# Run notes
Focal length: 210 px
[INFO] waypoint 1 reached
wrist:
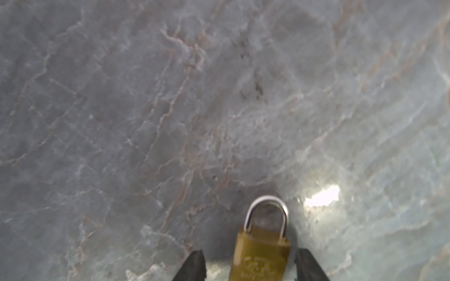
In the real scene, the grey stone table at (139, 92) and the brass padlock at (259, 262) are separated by 4in, point to point.
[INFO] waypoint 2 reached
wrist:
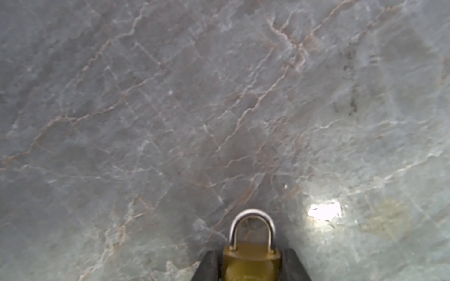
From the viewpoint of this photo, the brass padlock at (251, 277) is 3in away.
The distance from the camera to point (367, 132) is 3in.
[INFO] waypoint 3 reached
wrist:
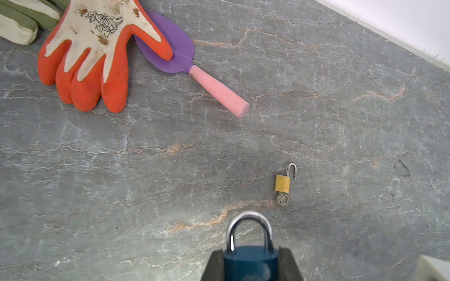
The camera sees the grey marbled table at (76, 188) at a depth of 11in.
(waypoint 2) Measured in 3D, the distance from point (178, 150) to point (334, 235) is 3in.
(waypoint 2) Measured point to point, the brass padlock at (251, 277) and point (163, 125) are 3in apart.
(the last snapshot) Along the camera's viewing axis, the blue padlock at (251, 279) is 3in out.
